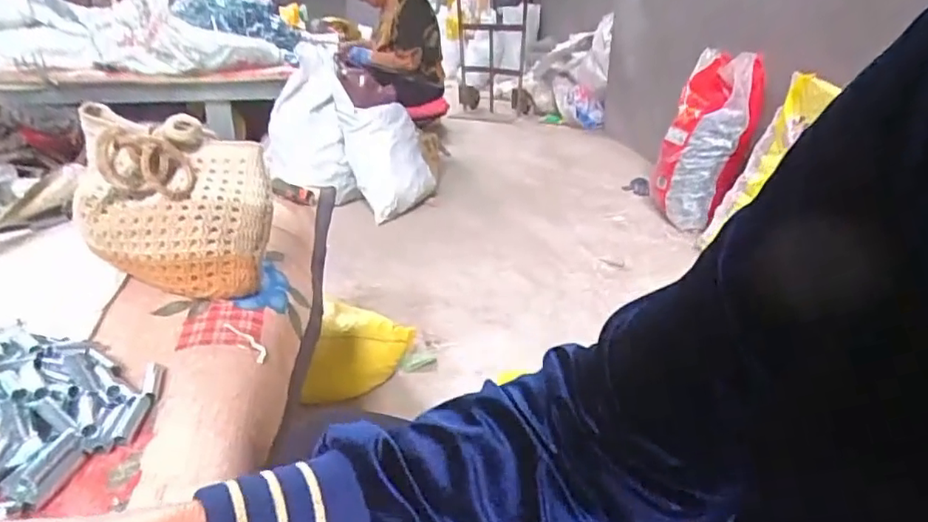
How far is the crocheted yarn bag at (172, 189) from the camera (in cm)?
61.4
